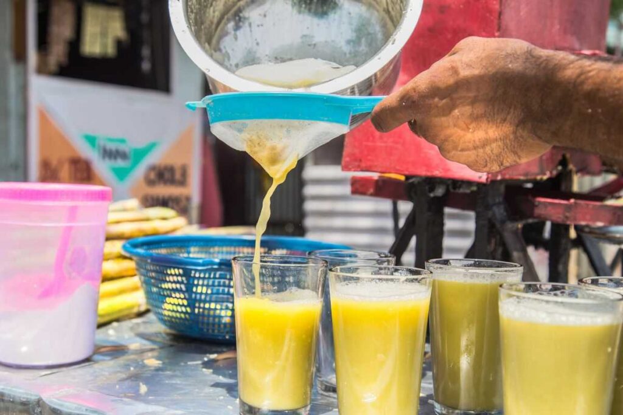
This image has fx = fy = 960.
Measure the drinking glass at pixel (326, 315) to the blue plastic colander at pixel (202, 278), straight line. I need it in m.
0.163 m.
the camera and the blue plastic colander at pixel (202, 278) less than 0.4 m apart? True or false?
False.
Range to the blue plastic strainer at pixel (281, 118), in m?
0.822 m.
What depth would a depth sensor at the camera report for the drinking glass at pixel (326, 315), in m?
0.877 m.
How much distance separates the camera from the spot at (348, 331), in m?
0.769 m.
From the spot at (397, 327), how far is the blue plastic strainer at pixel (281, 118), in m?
0.205 m.
